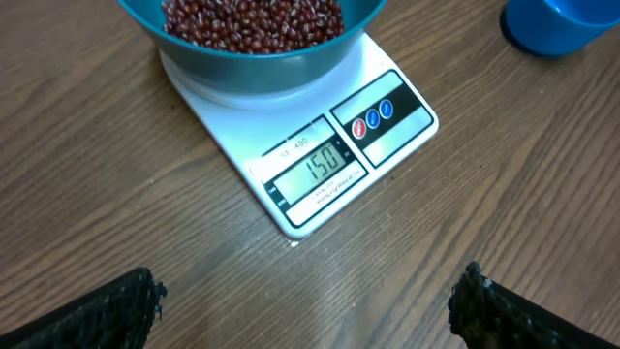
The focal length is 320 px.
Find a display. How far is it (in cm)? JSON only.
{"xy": [322, 164], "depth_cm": 22.5}
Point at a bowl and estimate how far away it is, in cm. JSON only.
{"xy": [237, 73], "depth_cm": 16.6}
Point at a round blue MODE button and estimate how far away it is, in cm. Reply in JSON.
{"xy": [386, 108], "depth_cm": 24.4}
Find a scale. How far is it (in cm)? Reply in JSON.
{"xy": [313, 140], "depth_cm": 22.8}
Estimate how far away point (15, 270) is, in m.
0.200
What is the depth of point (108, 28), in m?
0.264
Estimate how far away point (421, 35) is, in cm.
29.6
